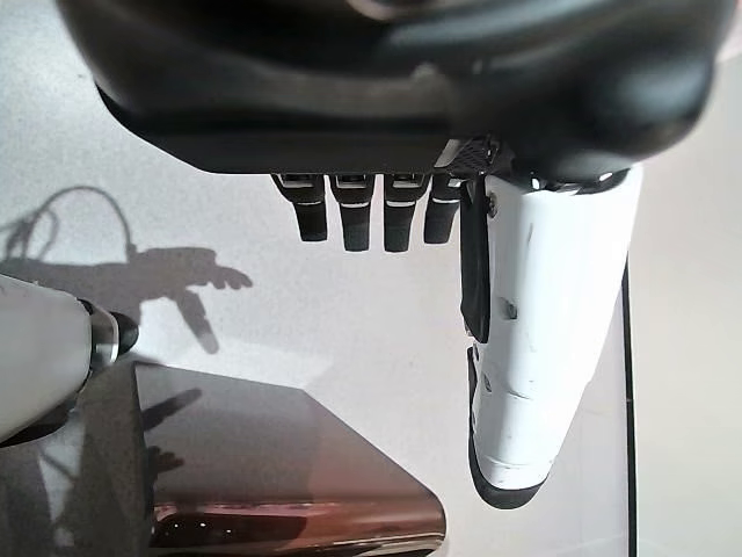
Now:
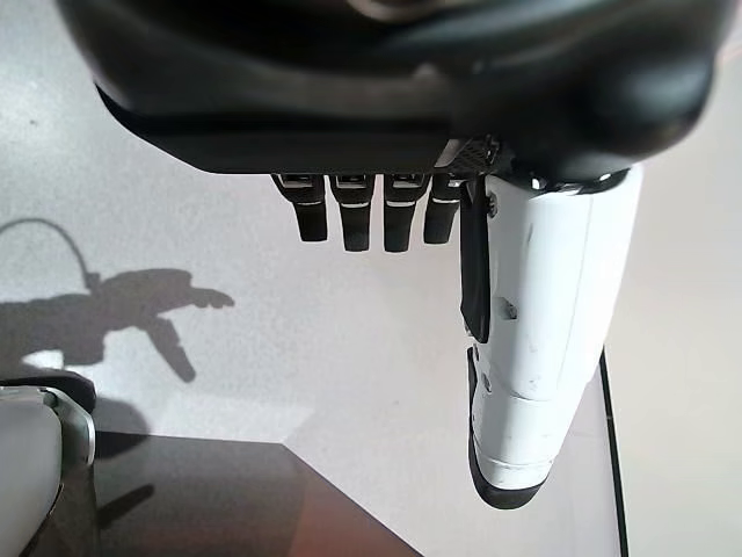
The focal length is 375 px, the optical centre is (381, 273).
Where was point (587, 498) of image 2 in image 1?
[600, 471]
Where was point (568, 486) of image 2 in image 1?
[581, 458]
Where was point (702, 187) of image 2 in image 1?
out of view
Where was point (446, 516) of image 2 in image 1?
[456, 472]
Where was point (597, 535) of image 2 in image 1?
[608, 507]
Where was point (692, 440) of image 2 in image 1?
[717, 424]
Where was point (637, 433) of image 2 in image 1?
[659, 414]
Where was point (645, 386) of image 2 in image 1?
[672, 368]
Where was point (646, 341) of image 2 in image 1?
[678, 323]
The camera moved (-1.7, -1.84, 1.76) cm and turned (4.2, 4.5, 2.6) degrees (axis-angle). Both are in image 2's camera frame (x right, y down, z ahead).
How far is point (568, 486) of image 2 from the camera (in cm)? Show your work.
In image 1: (581, 458)
Lens distortion: small
Without the rotation = (581, 458) rotated by (-4.2, -4.5, -2.6) degrees = (560, 477)
Shift in y = 477 - 486 = -9 px, too small to triangulate
Depth by eye ≈ 116.3 cm
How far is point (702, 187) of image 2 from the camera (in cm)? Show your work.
In image 1: out of view, so can't triangulate
Depth by eye ≈ 134.9 cm
